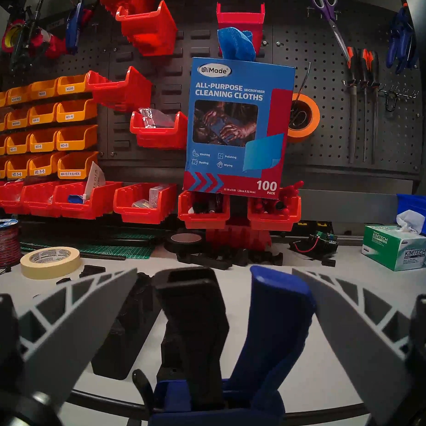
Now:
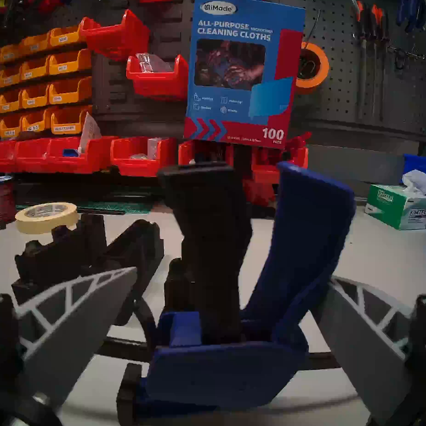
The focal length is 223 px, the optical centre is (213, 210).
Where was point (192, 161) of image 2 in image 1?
[191, 210]
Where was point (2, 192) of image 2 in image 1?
[8, 236]
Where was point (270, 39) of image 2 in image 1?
[262, 99]
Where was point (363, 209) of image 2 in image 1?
[360, 250]
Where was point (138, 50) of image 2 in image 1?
[141, 105]
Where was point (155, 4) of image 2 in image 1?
[157, 58]
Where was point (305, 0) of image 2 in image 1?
[297, 50]
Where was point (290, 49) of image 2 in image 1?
[281, 107]
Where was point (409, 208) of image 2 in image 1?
[403, 249]
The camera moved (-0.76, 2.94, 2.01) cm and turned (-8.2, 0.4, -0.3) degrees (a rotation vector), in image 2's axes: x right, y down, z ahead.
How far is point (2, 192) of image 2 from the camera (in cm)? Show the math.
In image 1: (8, 236)
Lens distortion: too large to triangulate
Depth by eye ≈ 37.8 cm
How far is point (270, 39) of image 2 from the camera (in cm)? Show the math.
In image 1: (262, 99)
Lens distortion: too large to triangulate
Depth by eye ≈ 32.4 cm
